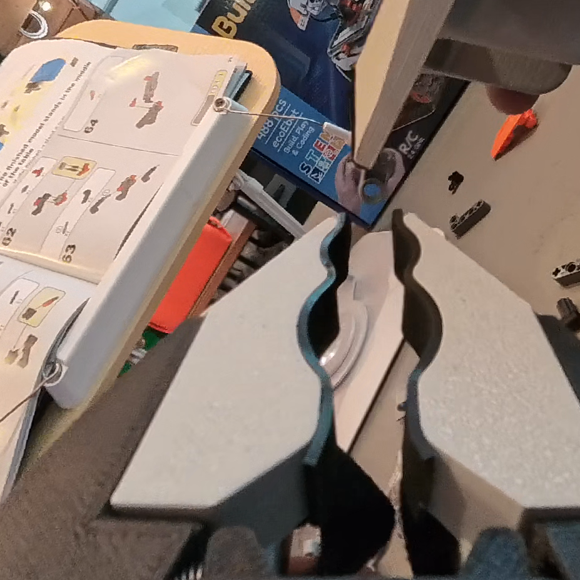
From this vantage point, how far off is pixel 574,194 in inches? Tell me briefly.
Its depth is about 10.0 inches.
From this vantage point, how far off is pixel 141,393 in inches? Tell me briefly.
Its depth is about 3.3 inches.
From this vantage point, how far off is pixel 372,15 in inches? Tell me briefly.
Its depth is about 16.8 inches.
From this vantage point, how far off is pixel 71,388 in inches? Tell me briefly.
Its depth is about 11.8 inches.
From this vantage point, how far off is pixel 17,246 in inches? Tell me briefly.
Its depth is about 14.0 inches.
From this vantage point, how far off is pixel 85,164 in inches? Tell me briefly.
Its depth is about 14.6 inches.
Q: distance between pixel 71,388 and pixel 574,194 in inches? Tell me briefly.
11.6 inches
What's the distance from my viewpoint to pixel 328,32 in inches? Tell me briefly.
About 16.9 inches.
